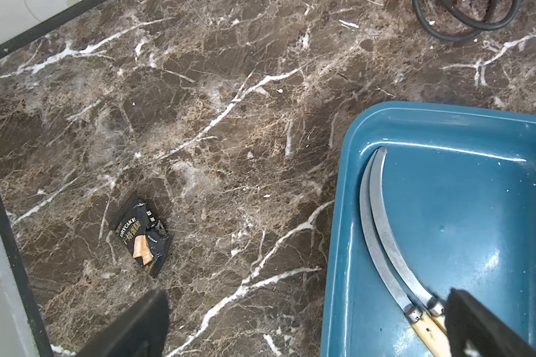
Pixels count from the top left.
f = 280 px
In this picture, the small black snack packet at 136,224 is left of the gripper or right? left
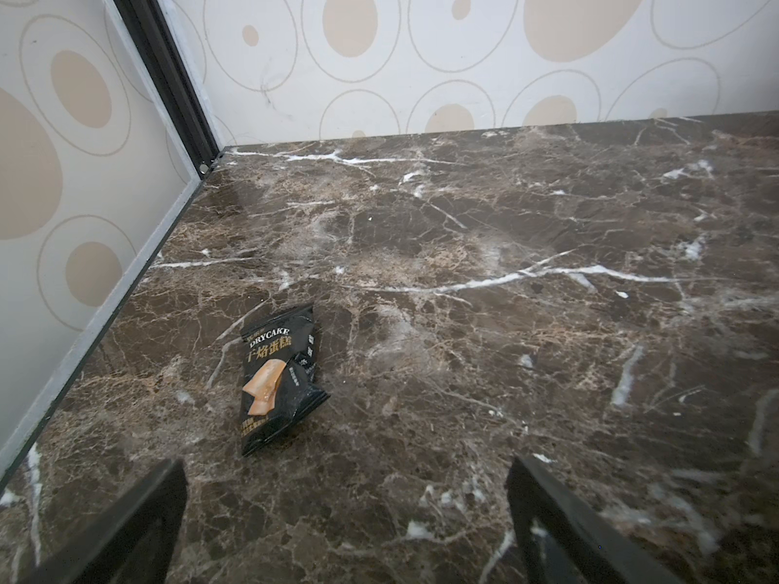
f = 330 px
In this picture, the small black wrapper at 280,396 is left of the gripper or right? left
